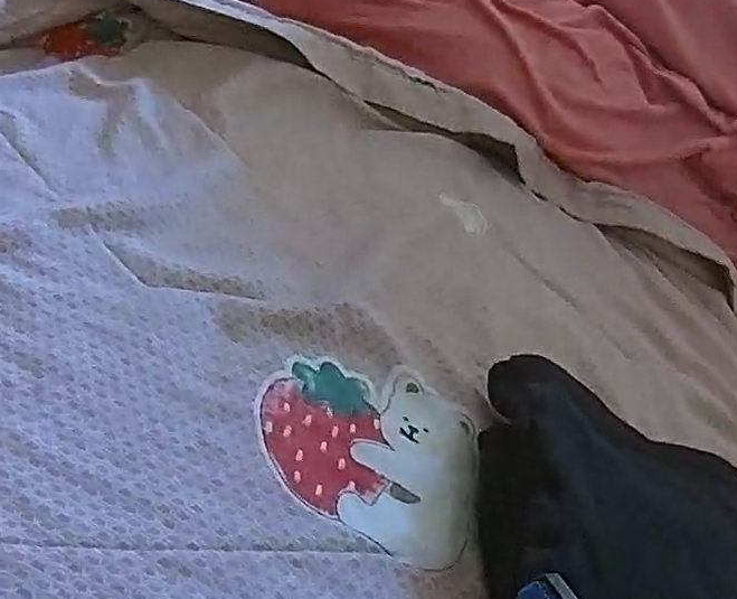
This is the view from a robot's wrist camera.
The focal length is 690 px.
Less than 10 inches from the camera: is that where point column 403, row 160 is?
No.
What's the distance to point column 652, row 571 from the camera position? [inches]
Roughly 8.5 inches from the viewpoint.
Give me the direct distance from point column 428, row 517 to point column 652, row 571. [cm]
Roughly 8.5 centimeters in a straight line.
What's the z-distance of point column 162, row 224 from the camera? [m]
I'd say 0.287 meters.
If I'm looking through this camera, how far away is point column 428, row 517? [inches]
Point column 428, row 517 sits about 9.1 inches away.
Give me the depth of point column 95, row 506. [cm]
17.3 centimeters.
